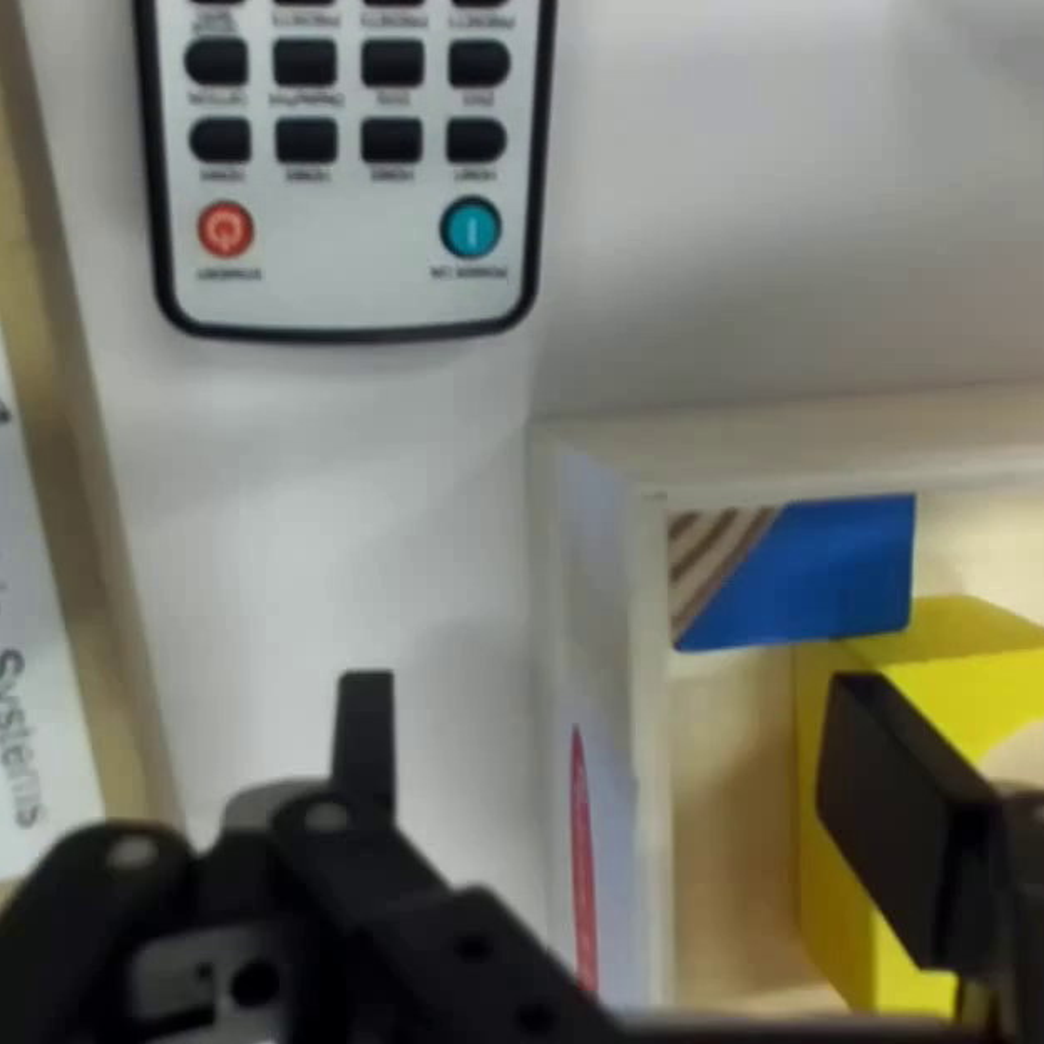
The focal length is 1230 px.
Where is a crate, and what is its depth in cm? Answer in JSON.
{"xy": [976, 432], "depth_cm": 16.8}
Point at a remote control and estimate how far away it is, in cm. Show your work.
Location: (348, 285)
Endpoints: (149, 172), (541, 172)
Span in pixels = 541 − 149 = 392 px
Real span ≈ 5.2 cm
Depth = focal length × real span ÷ span in pixels = 1230 × 5.2 ÷ 392 = 16.3 cm
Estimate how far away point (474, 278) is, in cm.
17.1
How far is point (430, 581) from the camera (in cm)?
20.5
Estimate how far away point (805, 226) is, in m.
0.183
